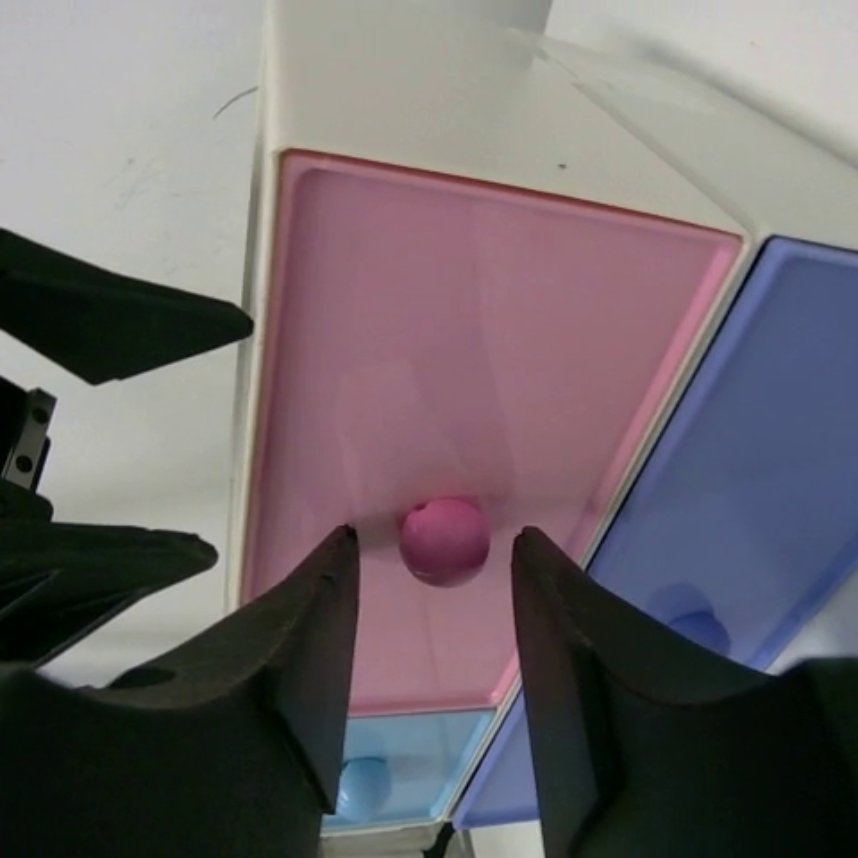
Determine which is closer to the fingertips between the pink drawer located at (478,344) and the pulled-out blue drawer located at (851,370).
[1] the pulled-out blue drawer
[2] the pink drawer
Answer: [2] the pink drawer
